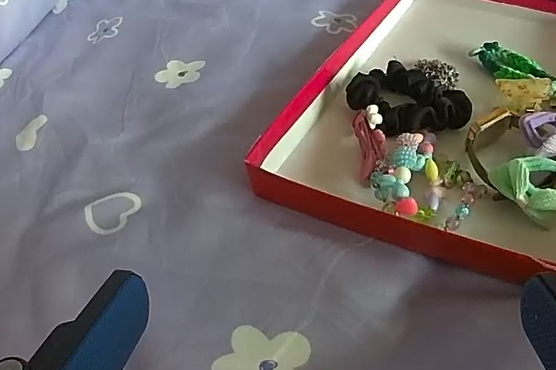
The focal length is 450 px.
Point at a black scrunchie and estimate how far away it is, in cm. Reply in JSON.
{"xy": [437, 112], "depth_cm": 28.3}
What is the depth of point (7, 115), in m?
0.33
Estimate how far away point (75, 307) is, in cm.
19.9
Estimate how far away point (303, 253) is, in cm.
22.3
